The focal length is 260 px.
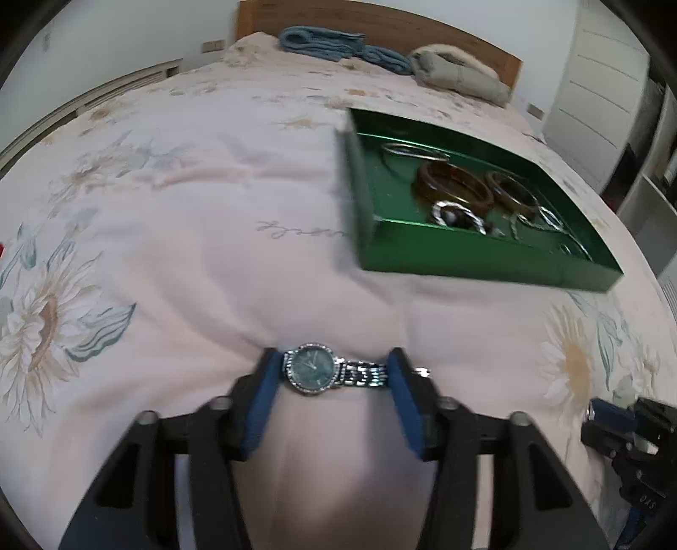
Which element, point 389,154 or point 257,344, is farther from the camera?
point 389,154

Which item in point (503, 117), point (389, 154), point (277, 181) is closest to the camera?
point (277, 181)

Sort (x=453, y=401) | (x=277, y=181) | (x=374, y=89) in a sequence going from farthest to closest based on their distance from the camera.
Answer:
(x=374, y=89) > (x=277, y=181) > (x=453, y=401)

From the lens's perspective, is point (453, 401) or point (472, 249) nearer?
point (453, 401)

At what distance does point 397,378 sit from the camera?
9.3 cm

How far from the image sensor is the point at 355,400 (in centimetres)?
9.5

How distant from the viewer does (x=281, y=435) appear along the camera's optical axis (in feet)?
0.273

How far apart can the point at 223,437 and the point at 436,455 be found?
6.3 centimetres

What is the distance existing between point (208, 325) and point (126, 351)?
4.6 cm

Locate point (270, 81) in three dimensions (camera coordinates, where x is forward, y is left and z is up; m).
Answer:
(0.521, 0.174, 0.543)

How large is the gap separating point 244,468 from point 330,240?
121 mm

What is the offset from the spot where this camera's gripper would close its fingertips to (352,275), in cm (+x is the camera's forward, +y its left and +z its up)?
(0.3, -0.9, 4.0)

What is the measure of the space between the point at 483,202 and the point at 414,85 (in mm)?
1103

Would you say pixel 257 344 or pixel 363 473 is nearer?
pixel 363 473

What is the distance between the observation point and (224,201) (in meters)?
0.161

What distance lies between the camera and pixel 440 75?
2.707 ft

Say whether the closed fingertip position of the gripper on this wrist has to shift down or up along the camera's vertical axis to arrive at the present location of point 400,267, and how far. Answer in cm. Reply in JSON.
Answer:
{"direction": "up", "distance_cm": 4.4}

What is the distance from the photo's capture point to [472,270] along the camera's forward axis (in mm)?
136

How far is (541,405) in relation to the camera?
95 millimetres

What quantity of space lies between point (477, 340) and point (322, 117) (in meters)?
0.331

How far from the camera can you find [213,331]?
104 mm

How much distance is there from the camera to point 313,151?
22.0 cm

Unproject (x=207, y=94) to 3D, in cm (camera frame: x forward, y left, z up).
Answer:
(39.8, 27.8, 41.1)

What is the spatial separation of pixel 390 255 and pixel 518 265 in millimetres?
86

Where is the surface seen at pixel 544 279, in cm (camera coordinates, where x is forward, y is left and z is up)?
(14.2, -14.9, 0.4)

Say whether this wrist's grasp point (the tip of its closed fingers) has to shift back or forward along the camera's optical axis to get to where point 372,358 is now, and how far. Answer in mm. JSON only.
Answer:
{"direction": "back", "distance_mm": 23}

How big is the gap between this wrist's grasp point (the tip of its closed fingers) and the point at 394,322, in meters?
0.035
